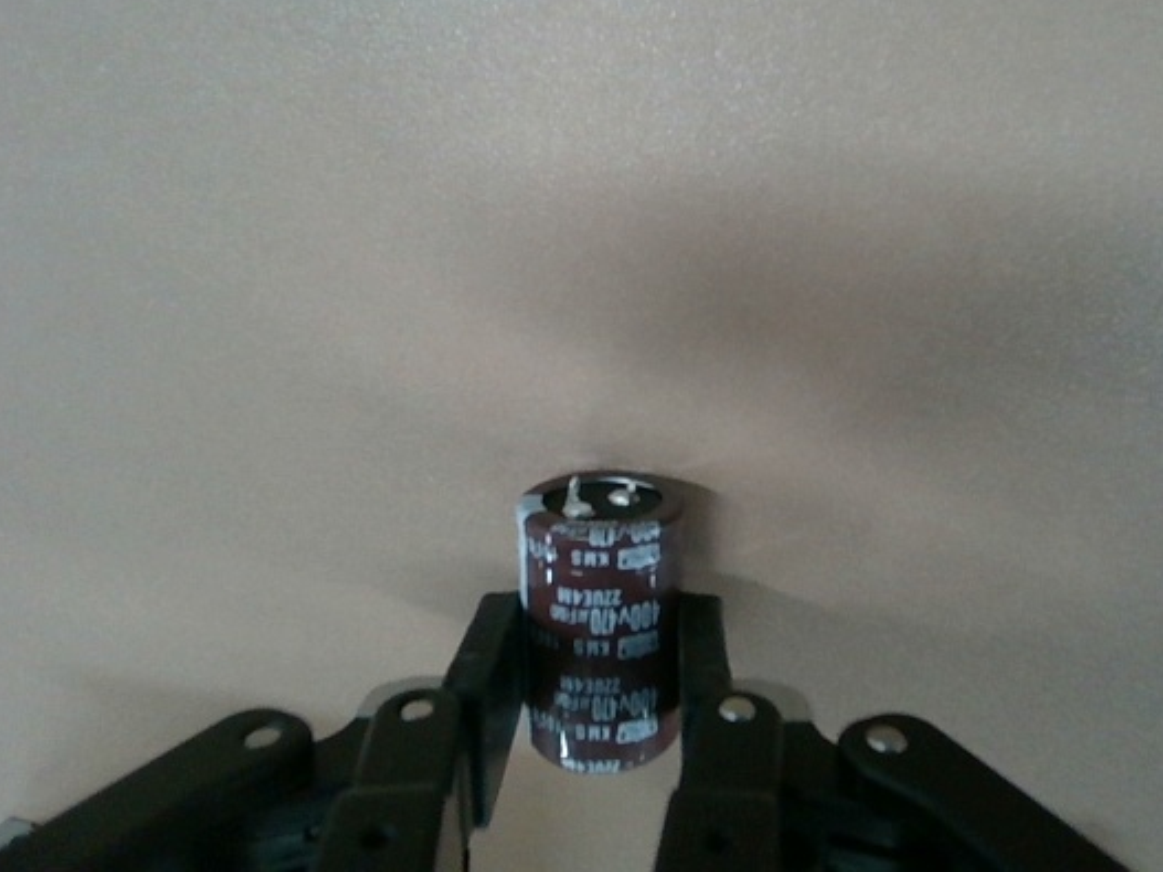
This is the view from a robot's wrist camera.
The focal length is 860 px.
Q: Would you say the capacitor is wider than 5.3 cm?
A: nope
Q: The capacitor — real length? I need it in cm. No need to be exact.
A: approx. 5 cm
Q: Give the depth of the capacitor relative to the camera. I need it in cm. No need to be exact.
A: approx. 14 cm
